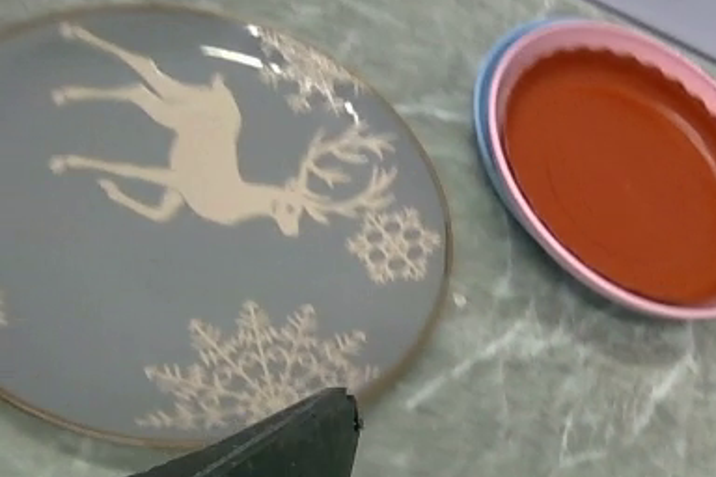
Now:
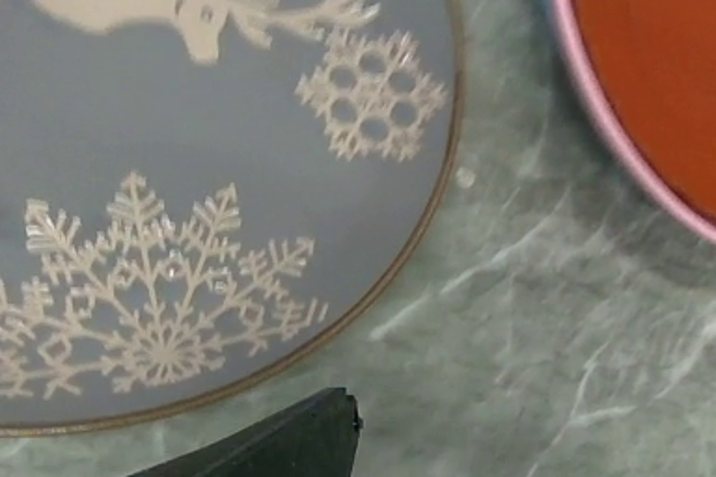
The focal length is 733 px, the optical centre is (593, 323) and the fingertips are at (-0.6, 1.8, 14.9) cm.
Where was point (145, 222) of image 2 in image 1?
[258, 328]
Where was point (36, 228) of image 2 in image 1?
[196, 334]
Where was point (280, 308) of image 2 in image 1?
[347, 373]
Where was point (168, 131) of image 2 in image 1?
[270, 275]
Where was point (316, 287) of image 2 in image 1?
[368, 359]
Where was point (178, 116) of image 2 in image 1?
[276, 266]
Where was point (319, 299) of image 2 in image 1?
[371, 364]
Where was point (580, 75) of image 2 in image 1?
[530, 220]
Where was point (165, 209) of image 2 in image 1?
[269, 320]
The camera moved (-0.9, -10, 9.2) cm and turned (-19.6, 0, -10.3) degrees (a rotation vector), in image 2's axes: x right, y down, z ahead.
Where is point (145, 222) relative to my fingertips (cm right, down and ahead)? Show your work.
Same point in image 1: (258, 328)
Lens distortion: small
Corrected for the turn = (258, 328) rotated by (19.6, 0, 10.3) degrees = (262, 2)
Parallax in y = 2 - 222 = -220 px
Pixels from centre = 2 - 323 = -321 px
Depth = (focal length * move down - pixels from centre * move ahead) / parallax = (733 * (-10) - (-321) * 9.2) / (-220) = (-7330 - (-2953.2)) / (-220) = -4376.8 / (-220) = 19.9 cm
Right of the camera: about -12.4 cm
Down from the camera: about -2.8 cm
From the fingertips = (right, down, depth) - fingertips = (-12.4, -2.8, 19.9) - (-0.6, 1.8, 14.9) = (-11.8, -4.6, 5.0) cm
Would the fingertips close on that exact spot? no
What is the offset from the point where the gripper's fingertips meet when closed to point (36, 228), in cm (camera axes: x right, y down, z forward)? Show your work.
Same point in image 1: (196, 334)
Lens distortion: small
Corrected for the turn = (196, 334) rotated by (19.6, 0, 10.3) degrees = (195, -4)
Parallax in y = -4 - 228 = -232 px
Pixels from centre = -4 - 323 = -327 px
Depth = (focal length * move down - pixels from centre * move ahead) / parallax = (733 * (-10) - (-327) * 9.2) / (-232) = (-7330 - (-3008.4)) / (-232) = -4321.6 / (-232) = 18.6 cm
Right of the camera: about -14.4 cm
Down from the camera: about -2.5 cm
From the fingertips = (right, down, depth) - fingertips = (-14.4, -2.5, 18.6) - (-0.6, 1.8, 14.9) = (-13.8, -4.3, 3.7) cm
Would the fingertips close on that exact spot? no
